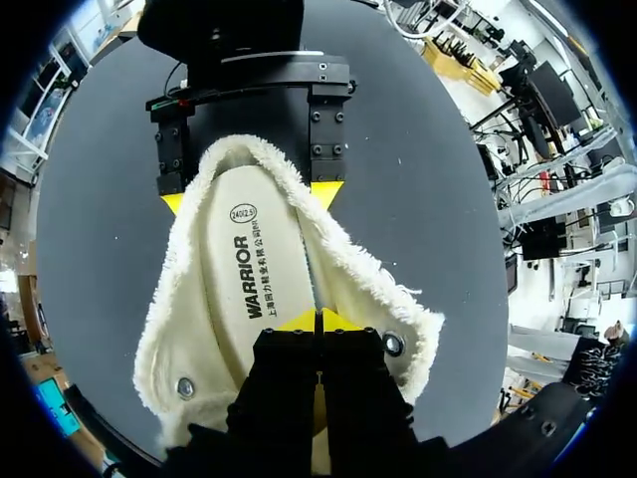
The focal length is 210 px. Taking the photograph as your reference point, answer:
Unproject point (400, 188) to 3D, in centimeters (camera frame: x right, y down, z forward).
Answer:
(6.9, -3.9, 17.0)

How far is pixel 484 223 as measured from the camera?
188 millimetres

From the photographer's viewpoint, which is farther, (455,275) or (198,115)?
(455,275)

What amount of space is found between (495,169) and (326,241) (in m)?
1.163

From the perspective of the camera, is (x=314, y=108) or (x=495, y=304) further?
(x=495, y=304)

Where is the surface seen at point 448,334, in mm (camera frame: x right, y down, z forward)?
(125, 99, 162)

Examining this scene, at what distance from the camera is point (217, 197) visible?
11.4 cm

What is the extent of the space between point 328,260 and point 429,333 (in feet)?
0.183

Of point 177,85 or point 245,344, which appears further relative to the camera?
point 177,85

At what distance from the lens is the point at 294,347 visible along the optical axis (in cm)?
6.7

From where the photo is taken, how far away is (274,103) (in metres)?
0.160

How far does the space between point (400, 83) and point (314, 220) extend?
0.224 meters

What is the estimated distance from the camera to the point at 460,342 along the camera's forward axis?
0.163m

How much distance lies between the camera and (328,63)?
0.284 ft

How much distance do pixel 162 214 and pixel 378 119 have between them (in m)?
0.210

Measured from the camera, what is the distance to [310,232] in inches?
4.28

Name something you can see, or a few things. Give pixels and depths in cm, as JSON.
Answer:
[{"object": "insole", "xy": [250, 274], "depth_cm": 11.6}]

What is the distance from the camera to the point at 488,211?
192 millimetres
